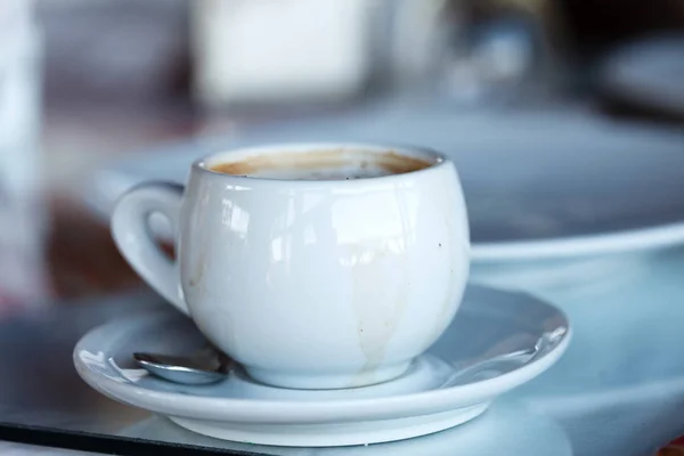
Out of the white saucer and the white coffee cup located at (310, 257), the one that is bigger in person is the white saucer.
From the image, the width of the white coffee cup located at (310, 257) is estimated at 2.4 in.
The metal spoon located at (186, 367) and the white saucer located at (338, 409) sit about 2.4 in from each other.
